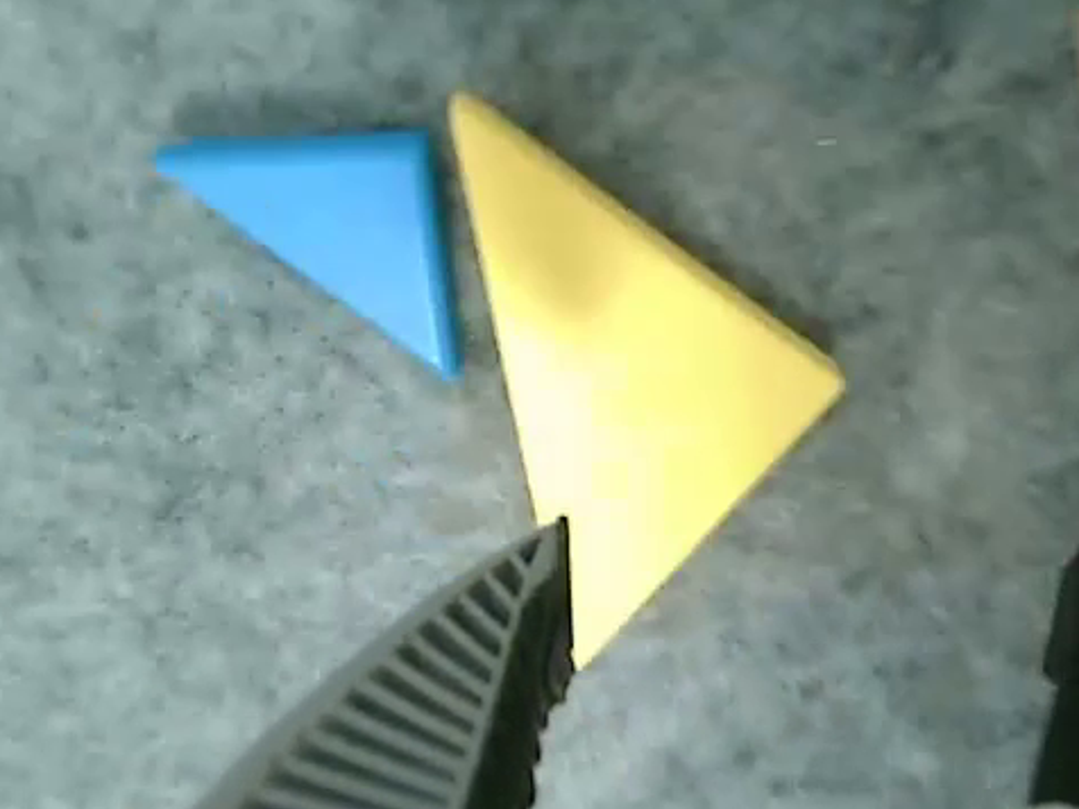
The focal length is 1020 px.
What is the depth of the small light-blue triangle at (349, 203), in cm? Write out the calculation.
Physical size ≈ 2.5 cm
Opposite edges: (299, 273), (403, 130)
Size in the image = √((403 − 299)² + (273 − 130)²) = 177 px
Depth = focal length × physical size ÷ size in the image = 1020 × 2.5 ÷ 177 = 14.4 cm
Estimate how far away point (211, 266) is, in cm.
14.5
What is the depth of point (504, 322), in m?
0.144
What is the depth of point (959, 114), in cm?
13.9
